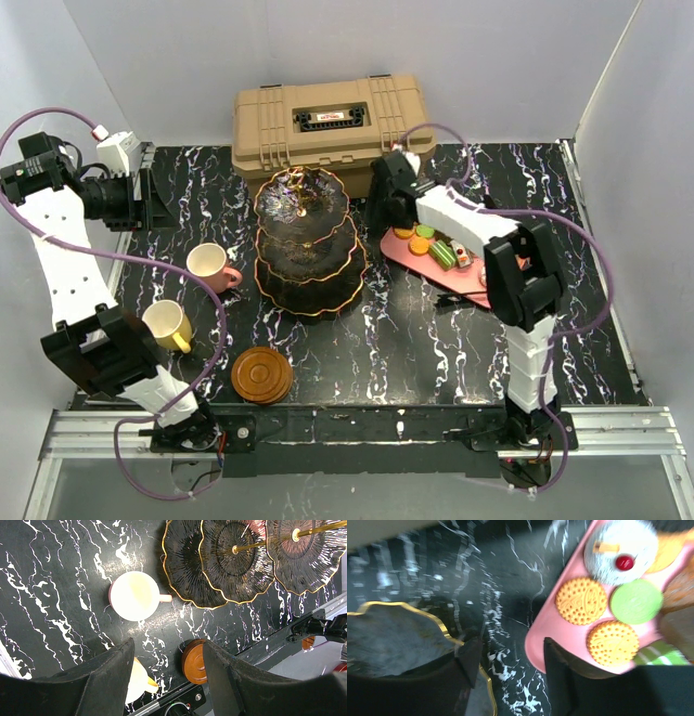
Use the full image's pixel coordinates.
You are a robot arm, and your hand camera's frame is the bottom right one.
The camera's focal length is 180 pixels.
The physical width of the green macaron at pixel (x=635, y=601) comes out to 4.5 cm.
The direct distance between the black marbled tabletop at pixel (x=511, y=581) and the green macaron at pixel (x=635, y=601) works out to 12.6 cm.
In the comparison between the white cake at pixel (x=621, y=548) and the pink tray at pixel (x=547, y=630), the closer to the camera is the white cake.
